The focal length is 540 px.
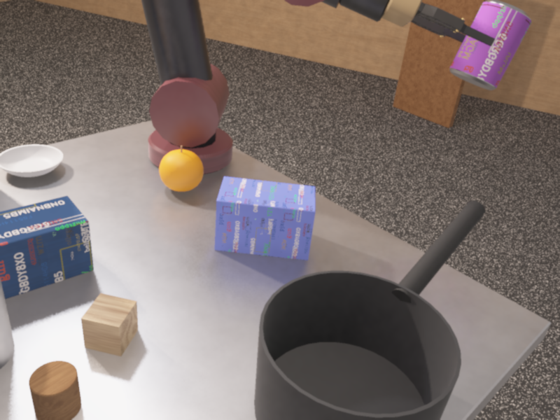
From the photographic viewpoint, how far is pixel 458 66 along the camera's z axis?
790mm

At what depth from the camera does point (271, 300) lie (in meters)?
0.484

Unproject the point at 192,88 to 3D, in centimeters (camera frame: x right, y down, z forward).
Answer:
(-13.0, -17.9, 80.1)

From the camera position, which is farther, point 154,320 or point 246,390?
point 154,320

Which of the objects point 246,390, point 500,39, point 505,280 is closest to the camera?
point 246,390

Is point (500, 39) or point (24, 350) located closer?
point (24, 350)

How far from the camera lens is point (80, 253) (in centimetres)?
61.9

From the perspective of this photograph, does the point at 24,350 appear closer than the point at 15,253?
Yes

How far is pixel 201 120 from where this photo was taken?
2.708ft

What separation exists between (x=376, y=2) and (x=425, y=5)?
0.070 m

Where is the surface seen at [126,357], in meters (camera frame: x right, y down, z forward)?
(-0.151, 0.145, 0.535)

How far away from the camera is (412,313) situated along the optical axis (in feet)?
1.703

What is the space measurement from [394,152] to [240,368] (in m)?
2.239

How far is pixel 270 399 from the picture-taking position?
0.438m

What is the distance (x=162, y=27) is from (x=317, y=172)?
5.394ft

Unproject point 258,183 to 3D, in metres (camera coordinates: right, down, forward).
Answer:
(-0.028, -0.034, 0.709)

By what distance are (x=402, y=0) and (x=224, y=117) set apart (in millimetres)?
2135

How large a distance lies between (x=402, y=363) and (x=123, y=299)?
288 millimetres

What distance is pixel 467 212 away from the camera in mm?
603

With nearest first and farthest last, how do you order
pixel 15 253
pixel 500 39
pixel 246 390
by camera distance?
1. pixel 246 390
2. pixel 15 253
3. pixel 500 39

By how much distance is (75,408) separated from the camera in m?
0.469

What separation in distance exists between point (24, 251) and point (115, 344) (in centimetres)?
14.8

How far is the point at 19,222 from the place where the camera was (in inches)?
23.31
